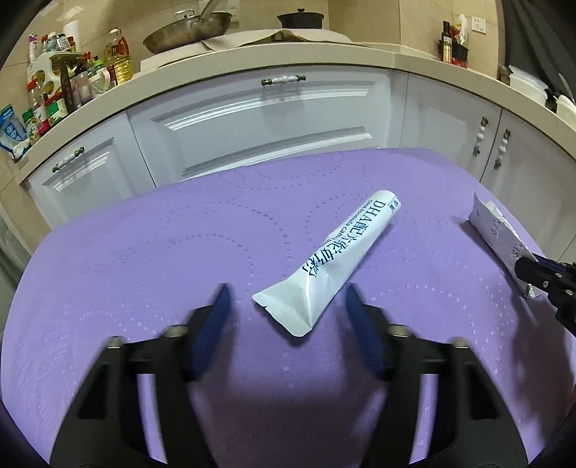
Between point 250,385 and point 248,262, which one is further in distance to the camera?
point 248,262

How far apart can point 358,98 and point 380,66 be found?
0.146 metres

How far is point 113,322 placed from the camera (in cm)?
13.2

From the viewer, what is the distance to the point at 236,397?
0.329 ft

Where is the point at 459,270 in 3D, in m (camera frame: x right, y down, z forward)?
(0.141, 0.031, 0.143)

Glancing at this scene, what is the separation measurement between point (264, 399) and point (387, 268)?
124 millimetres

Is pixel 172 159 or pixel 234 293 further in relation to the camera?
pixel 172 159

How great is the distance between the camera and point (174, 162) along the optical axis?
512 mm

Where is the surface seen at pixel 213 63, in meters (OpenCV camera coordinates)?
(-0.173, -0.384, 0.375)

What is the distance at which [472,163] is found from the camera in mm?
453

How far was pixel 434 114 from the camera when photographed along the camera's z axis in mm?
509

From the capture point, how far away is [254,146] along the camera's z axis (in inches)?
22.78

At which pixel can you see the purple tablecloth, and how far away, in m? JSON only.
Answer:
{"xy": [144, 270], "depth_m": 0.170}

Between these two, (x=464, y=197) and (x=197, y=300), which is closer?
(x=197, y=300)

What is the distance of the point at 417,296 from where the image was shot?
136 mm

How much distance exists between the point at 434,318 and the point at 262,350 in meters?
0.117

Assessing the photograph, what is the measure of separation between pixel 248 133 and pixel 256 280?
1.634 feet

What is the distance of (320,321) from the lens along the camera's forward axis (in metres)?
0.133
